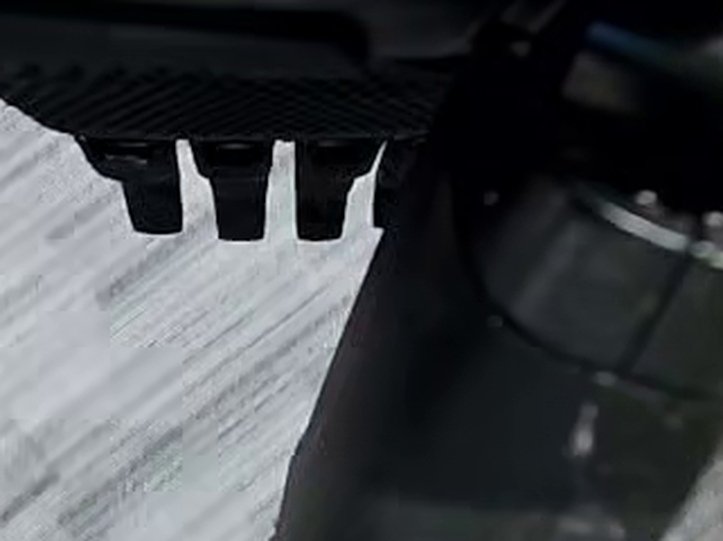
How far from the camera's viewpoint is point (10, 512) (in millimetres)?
559

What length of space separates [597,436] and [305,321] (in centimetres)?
58.3

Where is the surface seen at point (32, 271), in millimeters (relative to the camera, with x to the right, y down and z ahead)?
(-302, 1, 605)

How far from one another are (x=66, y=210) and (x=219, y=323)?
17.8 centimetres

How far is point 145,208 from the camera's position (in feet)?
0.467

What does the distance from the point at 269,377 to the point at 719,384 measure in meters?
0.581

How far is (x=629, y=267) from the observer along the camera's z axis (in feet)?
0.156

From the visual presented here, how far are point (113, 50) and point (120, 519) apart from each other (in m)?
0.601

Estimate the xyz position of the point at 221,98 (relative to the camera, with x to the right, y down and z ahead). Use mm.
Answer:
(-13, -15, 63)

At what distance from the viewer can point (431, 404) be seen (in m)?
0.053

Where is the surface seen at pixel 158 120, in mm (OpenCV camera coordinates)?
(-21, -15, 70)

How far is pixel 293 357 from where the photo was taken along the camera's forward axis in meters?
0.620

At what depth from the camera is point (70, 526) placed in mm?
564

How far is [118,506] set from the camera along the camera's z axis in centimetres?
57.3

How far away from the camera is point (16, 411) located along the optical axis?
1.895 ft

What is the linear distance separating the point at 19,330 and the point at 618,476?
0.634 metres

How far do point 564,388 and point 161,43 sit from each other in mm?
39

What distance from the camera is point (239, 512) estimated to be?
585mm
